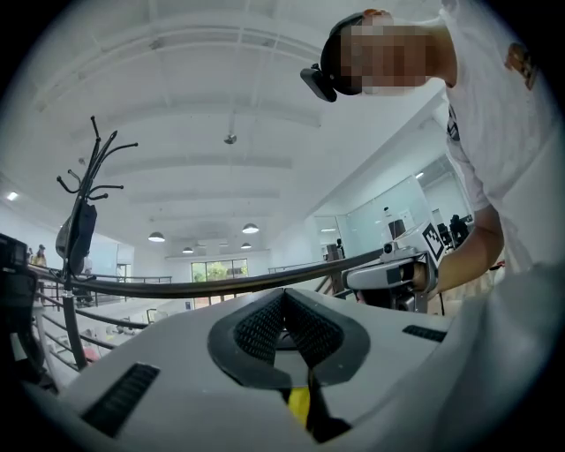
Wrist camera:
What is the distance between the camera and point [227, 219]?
It's about 6134mm away.
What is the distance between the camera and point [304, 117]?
It's about 2491mm away.
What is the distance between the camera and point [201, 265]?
It's about 6696mm away.
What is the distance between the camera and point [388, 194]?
It's about 3371mm away.
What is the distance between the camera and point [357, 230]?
It's about 4518mm away.
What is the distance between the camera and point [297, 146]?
It's about 3330mm away.
